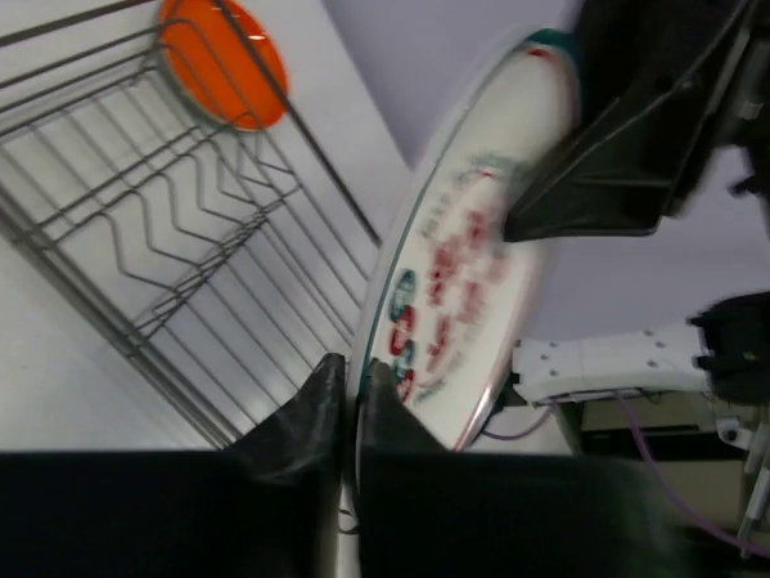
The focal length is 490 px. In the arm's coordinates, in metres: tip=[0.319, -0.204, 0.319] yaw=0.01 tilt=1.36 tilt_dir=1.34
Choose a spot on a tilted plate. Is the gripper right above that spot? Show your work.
Tilted plate: at (467, 277)
Spot straight below the gripper: (55, 439)
Error right in the picture ~ 0.056 m
Error up in the picture ~ 0.048 m
Picture right, in the arm's axes = (cos(yaw), sin(yaw)) = (cos(0.01), sin(0.01)) = (1.000, 0.010)
Picture up, in the arm's axes = (-sin(yaw), cos(yaw)) = (-0.010, 1.000)
Move = error right * picture right + error up * picture up = 0.056 * (1.000, 0.010) + 0.048 * (-0.010, 1.000) = (0.056, 0.049) m
Target = tip + move = (0.319, -0.204) + (0.056, 0.049) = (0.375, -0.155) m
Distance to move = sqrt(0.056**2 + 0.049**2) = 0.074 m
Lined up (within 0.02 m)? 0.074 >= 0.02, so no
